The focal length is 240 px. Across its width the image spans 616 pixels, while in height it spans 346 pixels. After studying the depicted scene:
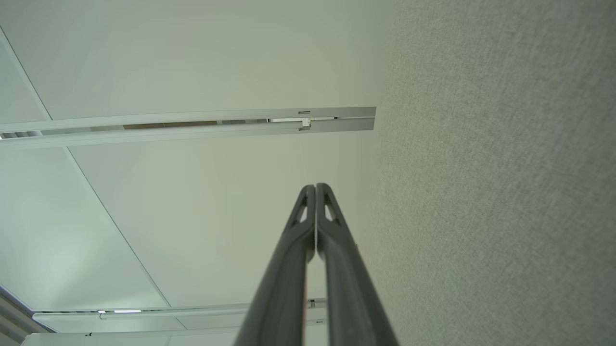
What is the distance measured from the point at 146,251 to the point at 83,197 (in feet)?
1.06

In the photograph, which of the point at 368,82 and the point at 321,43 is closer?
the point at 321,43

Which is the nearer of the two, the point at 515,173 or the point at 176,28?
the point at 515,173

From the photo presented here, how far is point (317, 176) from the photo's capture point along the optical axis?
0.84 meters

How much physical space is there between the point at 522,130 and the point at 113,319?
1.83 meters

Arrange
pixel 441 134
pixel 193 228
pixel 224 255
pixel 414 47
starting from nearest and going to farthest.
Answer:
pixel 441 134 < pixel 414 47 < pixel 193 228 < pixel 224 255

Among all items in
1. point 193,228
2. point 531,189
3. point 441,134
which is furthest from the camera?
point 193,228

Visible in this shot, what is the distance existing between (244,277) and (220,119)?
30.64 inches

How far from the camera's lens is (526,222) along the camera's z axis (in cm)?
13.6

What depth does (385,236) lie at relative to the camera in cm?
36.1

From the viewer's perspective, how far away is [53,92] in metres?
0.64

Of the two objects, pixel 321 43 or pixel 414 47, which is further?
pixel 321 43

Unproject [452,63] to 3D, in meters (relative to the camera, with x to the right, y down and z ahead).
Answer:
(0.119, -0.090, 0.195)

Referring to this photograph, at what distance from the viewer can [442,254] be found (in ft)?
0.71

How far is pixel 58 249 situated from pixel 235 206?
0.81 metres

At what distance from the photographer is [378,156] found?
392 mm

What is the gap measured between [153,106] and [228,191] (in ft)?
1.16

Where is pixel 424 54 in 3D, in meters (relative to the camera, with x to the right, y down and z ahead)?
(0.116, -0.119, 0.237)

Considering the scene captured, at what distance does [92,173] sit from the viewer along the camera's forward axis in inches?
30.81

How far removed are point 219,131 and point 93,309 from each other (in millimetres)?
1322

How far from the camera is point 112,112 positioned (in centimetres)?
68.3

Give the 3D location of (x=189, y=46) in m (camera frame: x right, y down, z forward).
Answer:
(-0.311, -0.328, 0.609)

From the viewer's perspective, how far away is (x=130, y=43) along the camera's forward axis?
0.59 metres
